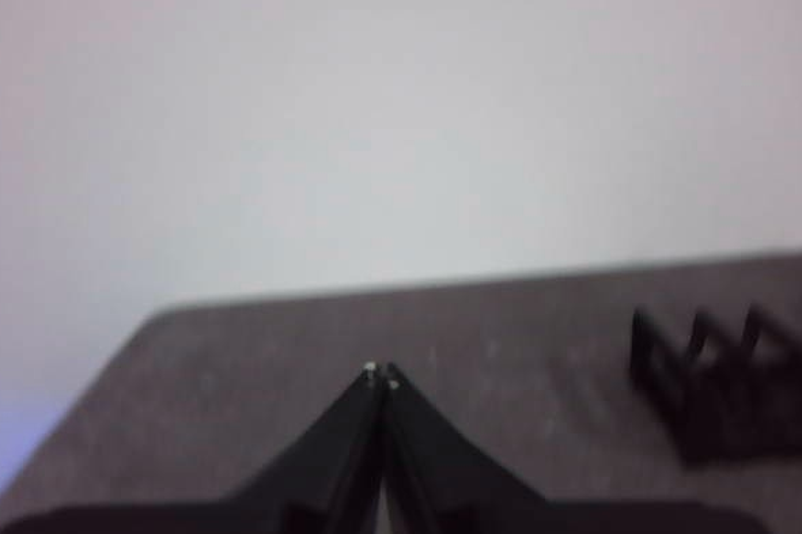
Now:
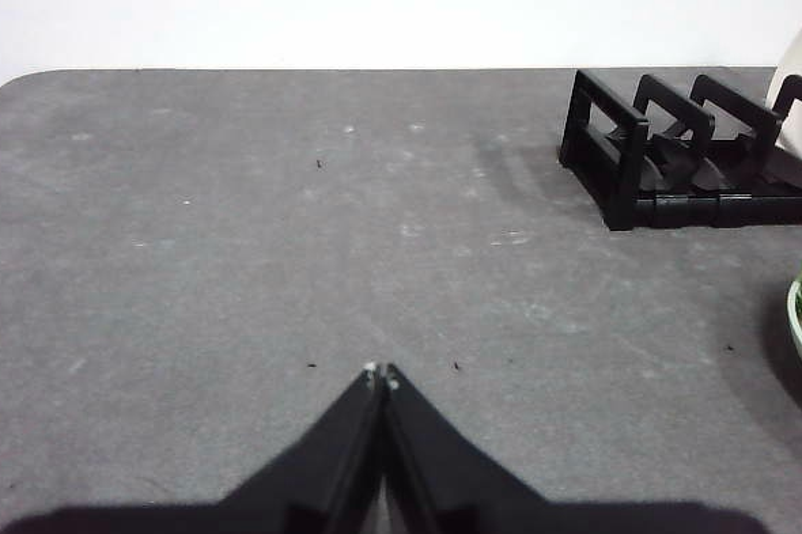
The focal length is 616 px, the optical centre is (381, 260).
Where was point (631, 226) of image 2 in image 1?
[705, 458]
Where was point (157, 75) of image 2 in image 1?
[264, 305]
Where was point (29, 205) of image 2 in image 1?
[170, 462]
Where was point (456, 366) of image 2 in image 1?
out of view
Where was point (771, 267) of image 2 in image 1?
out of view
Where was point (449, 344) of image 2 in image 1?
out of view
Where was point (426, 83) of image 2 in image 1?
[498, 296]
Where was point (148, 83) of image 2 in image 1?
[258, 315]
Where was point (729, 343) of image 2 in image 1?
out of view
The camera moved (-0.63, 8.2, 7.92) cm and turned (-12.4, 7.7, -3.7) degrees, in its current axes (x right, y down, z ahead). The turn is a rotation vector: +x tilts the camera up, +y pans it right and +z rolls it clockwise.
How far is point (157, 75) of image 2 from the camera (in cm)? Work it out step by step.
In image 1: (264, 305)
Lens distortion: small
Corrected for the turn = (264, 305) rotated by (12.4, -7.7, 3.7) degrees = (175, 159)
Parallax in y = 159 - 75 = 84 px
Pixels from centre = 159 - 260 = -101 px
Depth = (focal length × move down - pixels from centre × move ahead) / parallax = (616 × 8.2 - (-101) × 7.92) / 84 = (5051.2 - (-799.92)) / 84 = 5851.12 / 84 = 69.7 cm
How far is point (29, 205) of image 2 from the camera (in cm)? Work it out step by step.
In image 1: (170, 462)
Lens distortion: small
Corrected for the turn = (170, 462) rotated by (12.4, -7.7, 3.7) degrees = (75, 313)
Parallax in y = 313 - 205 = 108 px
Pixels from centre = 313 - 260 = 53 px
Depth = (focal length × move down - pixels from centre × move ahead) / parallax = (616 × 8.2 - 53 × 7.92) / 108 = (5051.2 - 419.76) / 108 = 4631.44 / 108 = 42.9 cm
